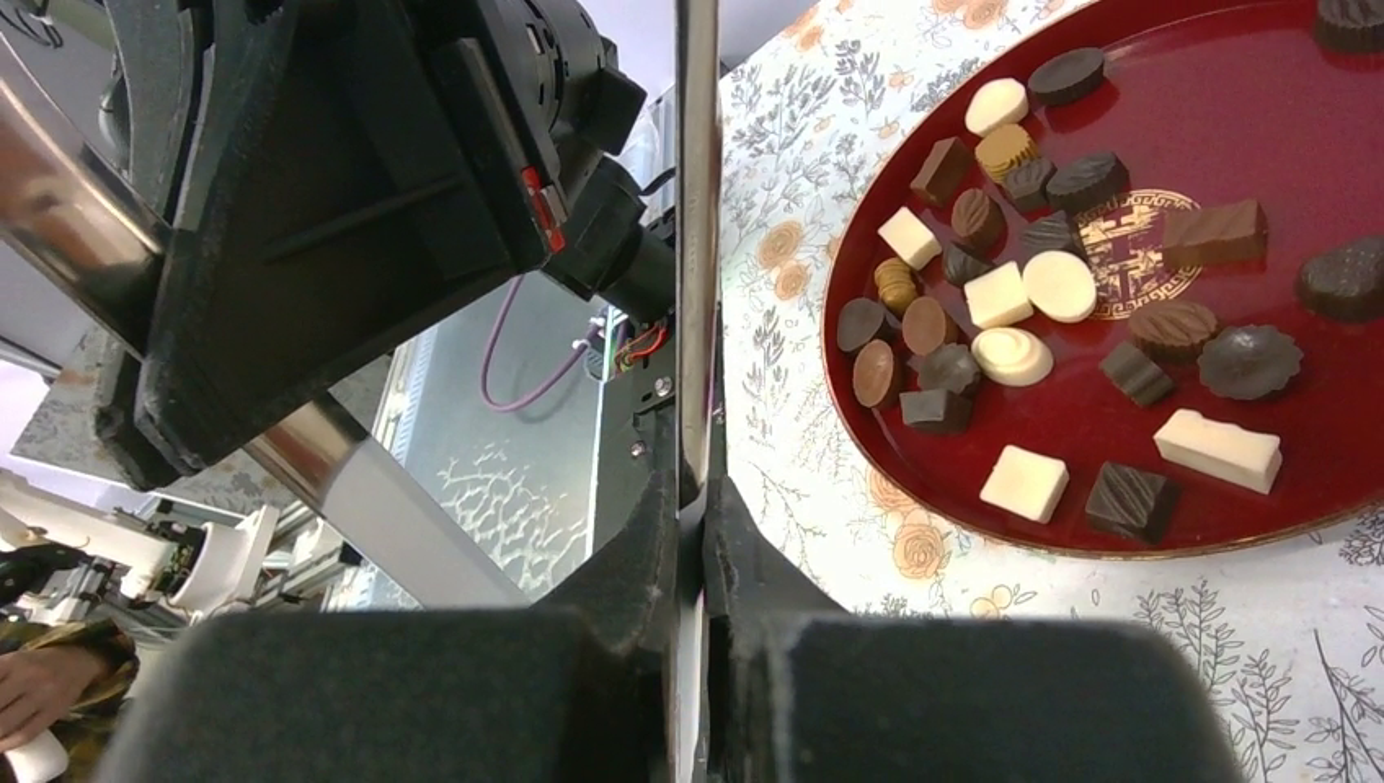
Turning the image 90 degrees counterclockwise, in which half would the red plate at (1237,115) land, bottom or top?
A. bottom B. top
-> B
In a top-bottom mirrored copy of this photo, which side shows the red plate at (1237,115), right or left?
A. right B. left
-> A
